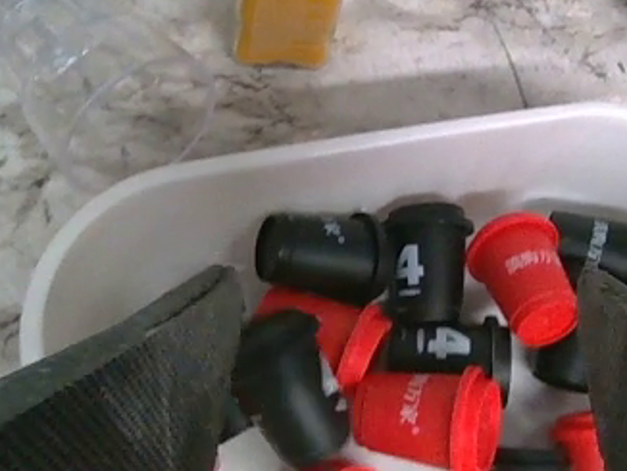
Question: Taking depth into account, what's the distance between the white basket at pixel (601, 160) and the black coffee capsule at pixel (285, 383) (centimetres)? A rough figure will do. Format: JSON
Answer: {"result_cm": 16}

